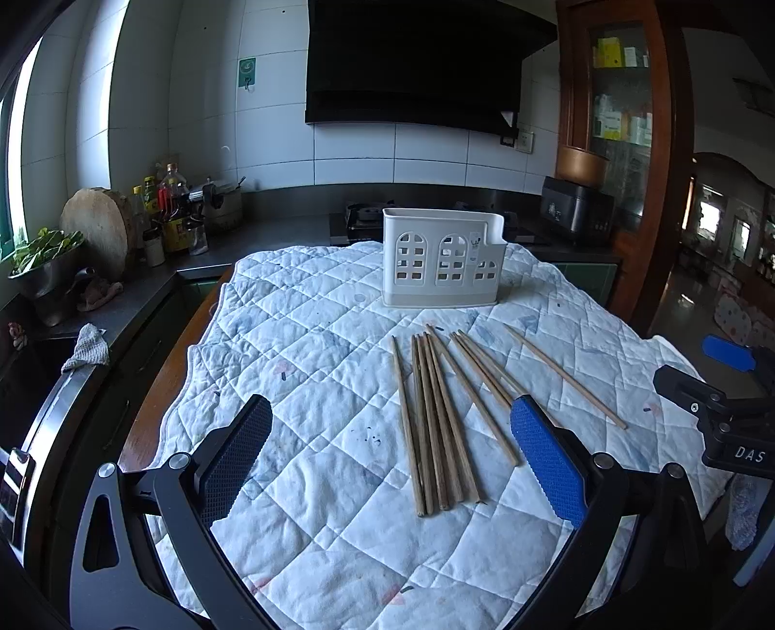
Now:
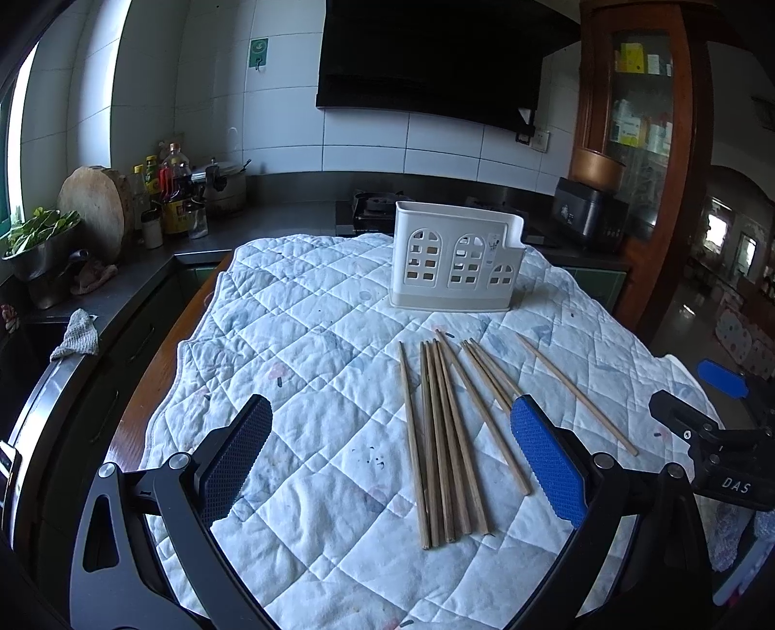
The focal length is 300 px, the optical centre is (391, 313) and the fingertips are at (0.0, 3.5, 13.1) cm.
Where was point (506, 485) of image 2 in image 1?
[496, 457]
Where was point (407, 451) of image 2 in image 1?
[401, 429]
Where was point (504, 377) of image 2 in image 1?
[492, 363]
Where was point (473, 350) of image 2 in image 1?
[462, 340]
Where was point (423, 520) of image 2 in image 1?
[418, 490]
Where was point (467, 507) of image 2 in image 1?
[459, 478]
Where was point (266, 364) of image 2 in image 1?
[271, 362]
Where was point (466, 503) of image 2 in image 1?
[458, 475]
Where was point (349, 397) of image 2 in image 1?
[348, 386]
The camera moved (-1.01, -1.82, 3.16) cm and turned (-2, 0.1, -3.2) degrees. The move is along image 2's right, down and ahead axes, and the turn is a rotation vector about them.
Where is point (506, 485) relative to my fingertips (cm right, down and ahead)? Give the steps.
In image 1: (496, 457)
Lens distortion: too large to triangulate
Depth by eye ≈ 21.0 cm
Right of the camera ≈ 9.8 cm
Down from the camera ≈ 14.6 cm
Offset = (right, down, depth) − fingertips = (9.8, 14.6, 21.0) − (0.0, 3.5, 13.1) = (9.8, 11.1, 7.9) cm
Between the fingers? no
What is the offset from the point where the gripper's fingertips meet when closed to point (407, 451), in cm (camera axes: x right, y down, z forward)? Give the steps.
In image 1: (401, 429)
Lens distortion: too large to triangulate
Depth by eye ≈ 24.0 cm
Right of the camera ≈ 1.4 cm
Down from the camera ≈ 11.9 cm
Offset = (right, down, depth) − fingertips = (1.4, 11.9, 24.0) − (0.0, 3.5, 13.1) = (1.4, 8.4, 10.9) cm
Between the fingers? no
